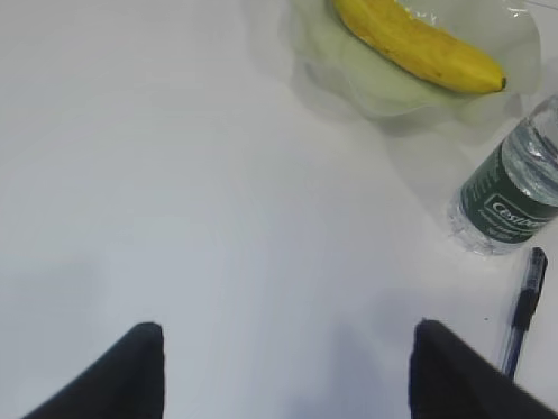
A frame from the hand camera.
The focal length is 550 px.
In the wrist view, how should the gripper be shifted to sit in line with the banana? Use cm.
Answer: 11.7 cm right, 3.5 cm up
What depth would a depth sensor at the camera report for the pen? Use cm.
Answer: 39.3 cm
How far ahead of the fingertips, in the direction they point, is the banana? Use cm.
Answer: 37.3 cm
right shift needed to reach the pen? Answer yes or no.
Answer: yes
